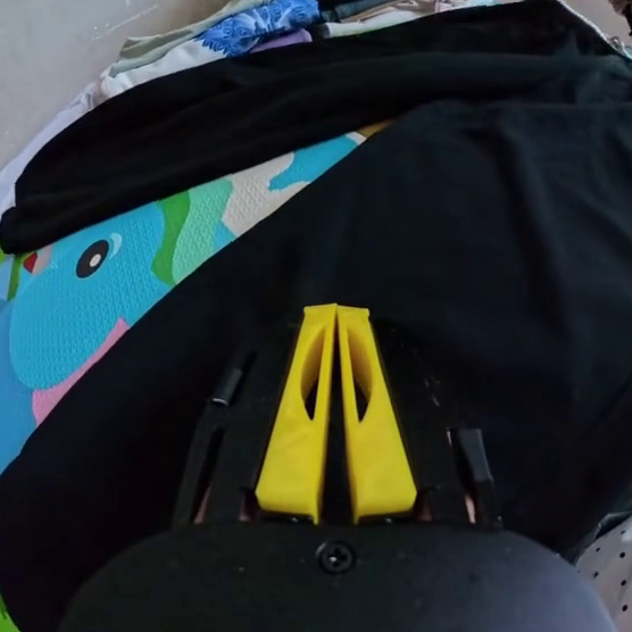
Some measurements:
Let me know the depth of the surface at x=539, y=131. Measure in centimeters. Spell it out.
twenty centimetres
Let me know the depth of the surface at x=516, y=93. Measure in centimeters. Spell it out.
twenty-three centimetres
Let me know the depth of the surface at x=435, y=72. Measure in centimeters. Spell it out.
twenty-four centimetres
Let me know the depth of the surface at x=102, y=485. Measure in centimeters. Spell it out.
sixteen centimetres
